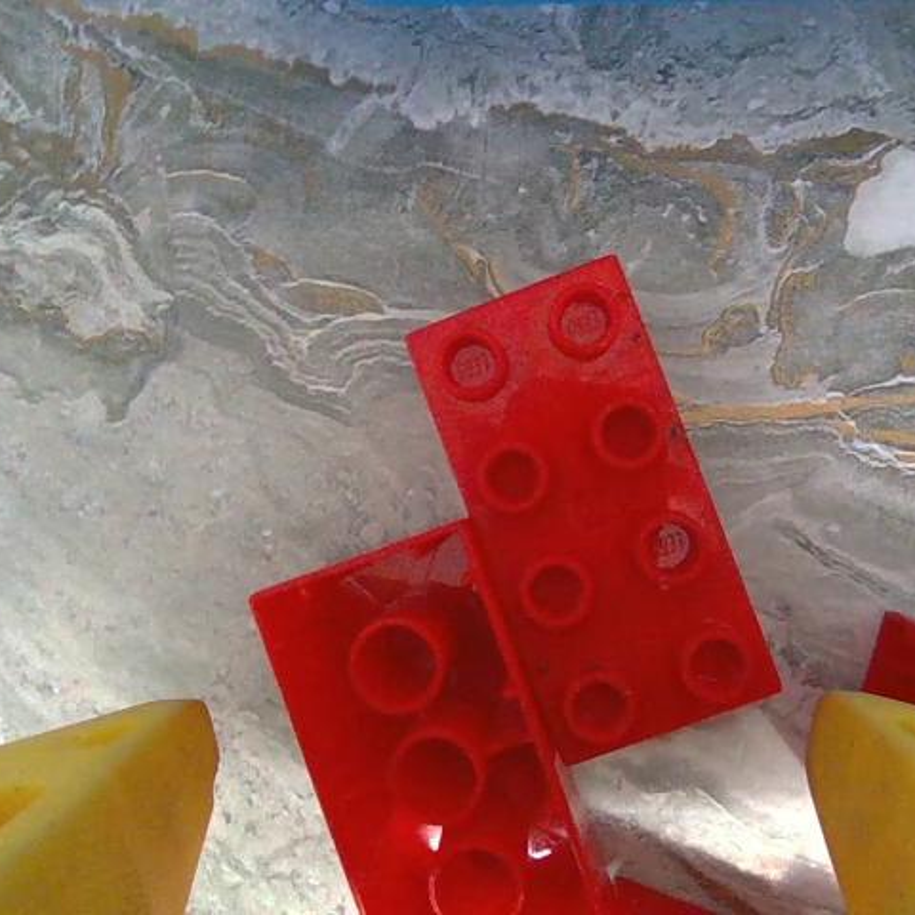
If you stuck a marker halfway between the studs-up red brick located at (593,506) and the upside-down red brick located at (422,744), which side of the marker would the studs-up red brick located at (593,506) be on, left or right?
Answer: right
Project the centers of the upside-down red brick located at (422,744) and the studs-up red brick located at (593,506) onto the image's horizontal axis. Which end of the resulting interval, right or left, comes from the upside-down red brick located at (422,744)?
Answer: left
